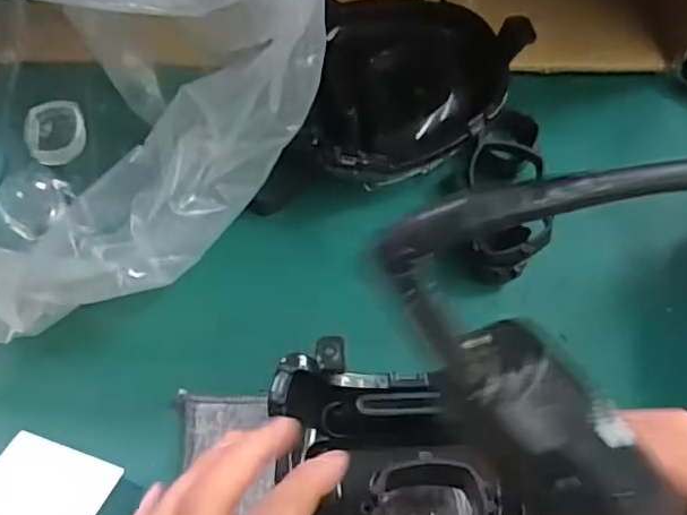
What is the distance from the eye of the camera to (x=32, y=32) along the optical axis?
41.3 centimetres

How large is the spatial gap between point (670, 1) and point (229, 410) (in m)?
0.41

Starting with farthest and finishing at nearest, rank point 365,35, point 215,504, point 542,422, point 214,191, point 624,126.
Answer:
point 624,126
point 365,35
point 214,191
point 215,504
point 542,422

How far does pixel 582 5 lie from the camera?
47.8 cm

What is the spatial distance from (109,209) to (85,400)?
0.330 ft

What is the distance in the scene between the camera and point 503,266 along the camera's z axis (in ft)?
1.19

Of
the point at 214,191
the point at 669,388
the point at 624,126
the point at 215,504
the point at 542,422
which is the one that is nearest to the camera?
the point at 542,422

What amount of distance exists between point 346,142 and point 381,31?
8.4 centimetres

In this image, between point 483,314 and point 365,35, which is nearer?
point 483,314

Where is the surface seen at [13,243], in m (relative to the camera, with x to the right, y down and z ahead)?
(-0.194, -0.008, 0.382)

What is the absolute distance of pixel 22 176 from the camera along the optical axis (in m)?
0.40

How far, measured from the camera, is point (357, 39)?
0.42 metres

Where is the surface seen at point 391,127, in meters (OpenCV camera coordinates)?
(0.031, -0.083, 0.411)

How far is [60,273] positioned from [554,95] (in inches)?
14.50

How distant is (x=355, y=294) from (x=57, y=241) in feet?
0.56

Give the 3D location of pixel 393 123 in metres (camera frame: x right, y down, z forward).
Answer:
(0.032, -0.085, 0.411)

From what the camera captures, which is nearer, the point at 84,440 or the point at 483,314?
the point at 84,440

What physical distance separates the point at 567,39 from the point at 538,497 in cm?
40.7

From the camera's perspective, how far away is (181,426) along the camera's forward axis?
325 mm

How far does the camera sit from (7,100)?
40.5cm

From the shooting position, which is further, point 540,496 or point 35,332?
point 35,332

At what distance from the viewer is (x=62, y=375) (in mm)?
339

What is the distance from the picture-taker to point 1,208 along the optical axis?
14.81 inches
